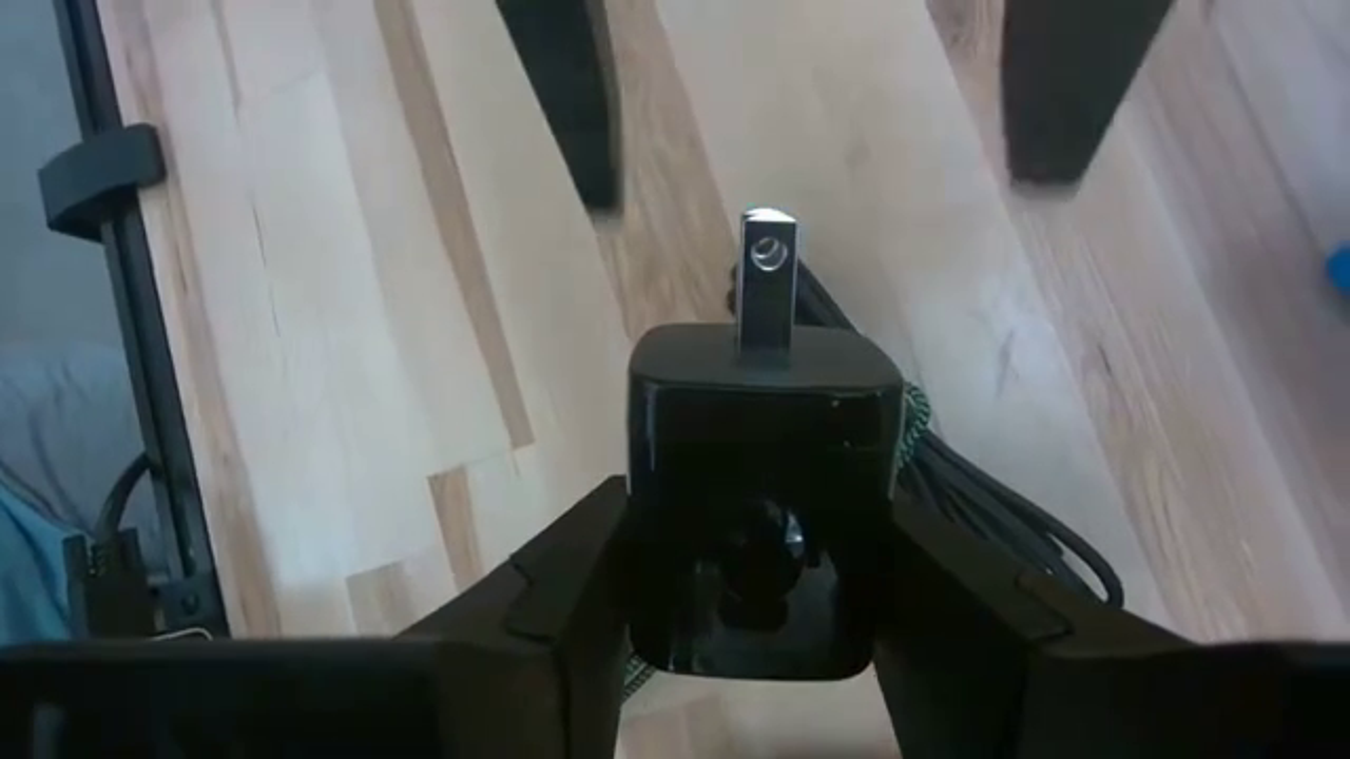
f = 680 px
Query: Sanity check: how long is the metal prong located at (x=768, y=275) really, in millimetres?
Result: 17 mm
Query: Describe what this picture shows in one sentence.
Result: A black gripper holds a glossy black power adapter with a metal prong above a light wooden tabletop, with a bundled dark cable behind it.
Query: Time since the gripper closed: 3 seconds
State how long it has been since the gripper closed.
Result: 3 seconds
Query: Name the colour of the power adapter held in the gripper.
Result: The power adapter is black.
